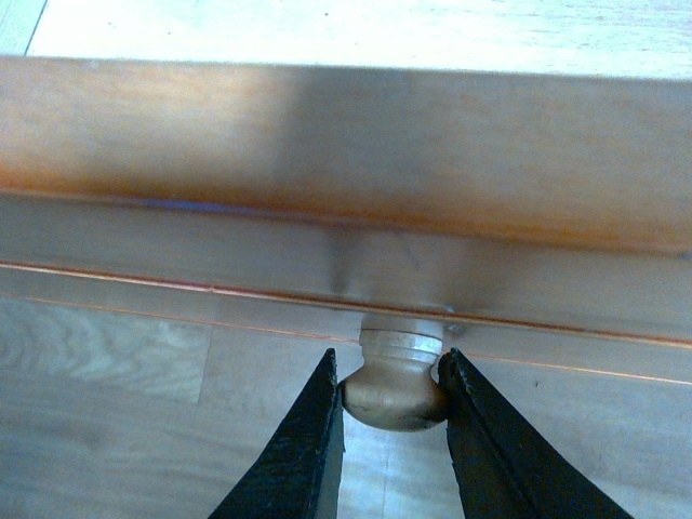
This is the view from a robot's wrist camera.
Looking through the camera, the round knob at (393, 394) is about 8.7 cm away.
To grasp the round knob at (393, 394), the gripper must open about 1.8 cm.
